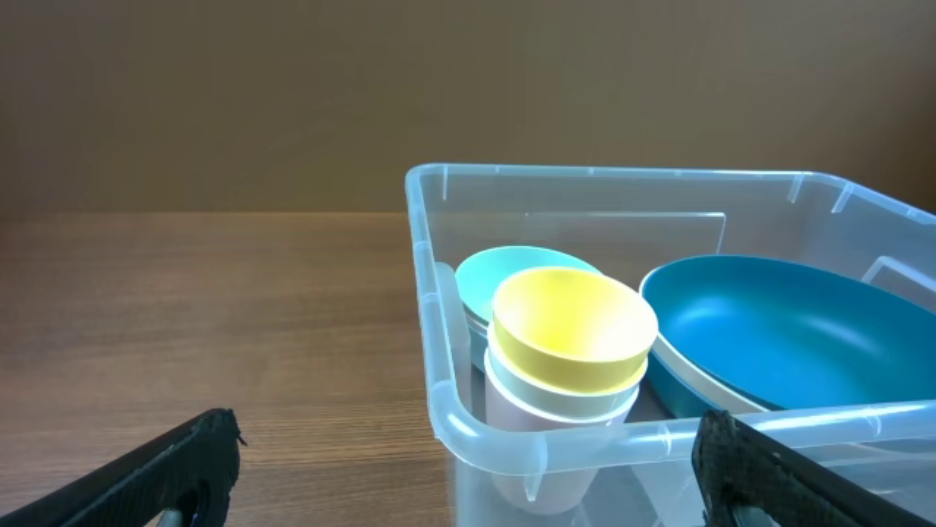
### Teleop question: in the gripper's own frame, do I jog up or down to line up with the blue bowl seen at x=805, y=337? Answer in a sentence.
Shift down.

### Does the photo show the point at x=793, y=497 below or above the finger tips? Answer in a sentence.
In the photo, the point at x=793, y=497 is below the finger tips.

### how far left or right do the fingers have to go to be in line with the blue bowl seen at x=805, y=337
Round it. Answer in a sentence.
I'd say 26 cm to the right.

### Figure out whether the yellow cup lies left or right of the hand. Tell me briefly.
Easy: right.

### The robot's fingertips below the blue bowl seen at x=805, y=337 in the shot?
Yes.

